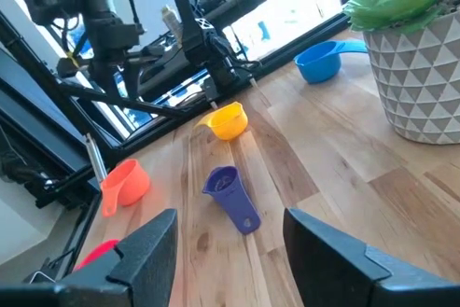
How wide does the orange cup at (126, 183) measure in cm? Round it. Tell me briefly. About 10 centimeters, judging by the image.
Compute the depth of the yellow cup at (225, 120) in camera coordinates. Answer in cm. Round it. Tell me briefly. It's roughly 58 centimeters from the lens.
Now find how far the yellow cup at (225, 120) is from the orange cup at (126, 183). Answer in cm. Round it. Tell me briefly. They're about 22 centimeters apart.
